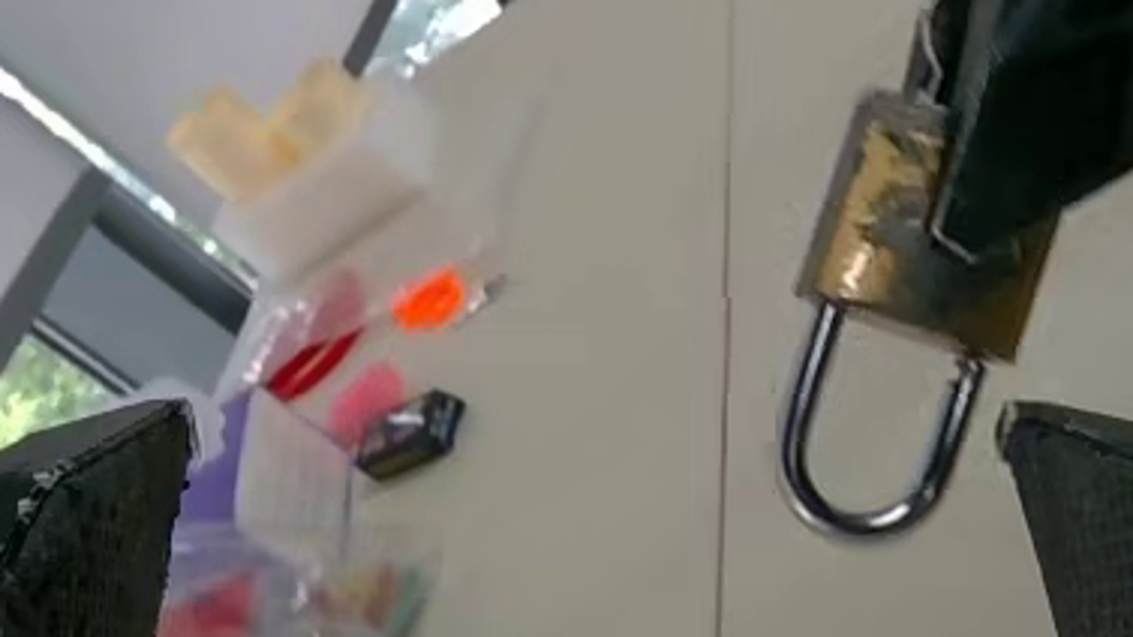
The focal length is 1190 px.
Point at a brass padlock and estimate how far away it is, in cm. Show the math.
Pixel: (879, 262)
Edge pixels: (798, 289), (1009, 359)
Size in the image = √((1009 - 798)² + (359 - 289)²) = 222 px
Real size ≈ 2.2 cm
Depth = focal length × real size / size in the image = 1190 × 2.2 / 222 = 11.8 cm
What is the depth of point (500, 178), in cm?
62.7
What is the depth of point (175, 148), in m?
0.721
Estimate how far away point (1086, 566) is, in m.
0.090
